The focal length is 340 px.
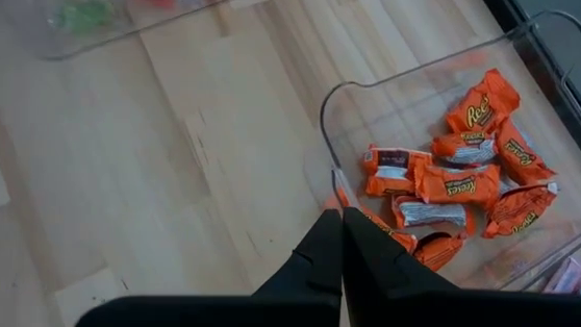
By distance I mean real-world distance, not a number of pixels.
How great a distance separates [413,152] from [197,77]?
21.0cm

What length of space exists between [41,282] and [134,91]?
6.60 inches

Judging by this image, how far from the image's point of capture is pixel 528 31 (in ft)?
1.261

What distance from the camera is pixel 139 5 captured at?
325 millimetres

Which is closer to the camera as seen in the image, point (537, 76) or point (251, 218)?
point (251, 218)

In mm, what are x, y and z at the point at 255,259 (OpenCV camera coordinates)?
(-29, 80, 284)

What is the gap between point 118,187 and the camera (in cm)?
28.1

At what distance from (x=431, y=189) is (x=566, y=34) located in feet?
0.963

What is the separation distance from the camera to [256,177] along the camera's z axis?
0.302m

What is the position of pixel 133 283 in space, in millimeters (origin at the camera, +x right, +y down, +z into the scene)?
(-121, 93, 265)

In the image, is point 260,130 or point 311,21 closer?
point 260,130

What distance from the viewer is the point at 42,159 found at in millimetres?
277

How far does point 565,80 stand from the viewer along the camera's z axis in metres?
0.373

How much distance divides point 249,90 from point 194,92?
1.99 inches

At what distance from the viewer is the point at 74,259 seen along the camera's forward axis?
26.2 centimetres

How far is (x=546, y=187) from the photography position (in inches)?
11.75

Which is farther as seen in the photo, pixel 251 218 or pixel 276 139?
pixel 276 139

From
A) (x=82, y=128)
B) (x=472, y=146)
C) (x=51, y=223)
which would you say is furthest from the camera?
(x=472, y=146)

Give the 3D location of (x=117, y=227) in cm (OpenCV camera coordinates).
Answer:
(-13.8, 5.1, 27.3)

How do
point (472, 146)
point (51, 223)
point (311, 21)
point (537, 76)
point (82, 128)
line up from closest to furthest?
1. point (51, 223)
2. point (82, 128)
3. point (472, 146)
4. point (311, 21)
5. point (537, 76)

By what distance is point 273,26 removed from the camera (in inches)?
13.59

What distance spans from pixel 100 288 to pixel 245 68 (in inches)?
8.79

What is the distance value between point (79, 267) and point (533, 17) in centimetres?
53.0
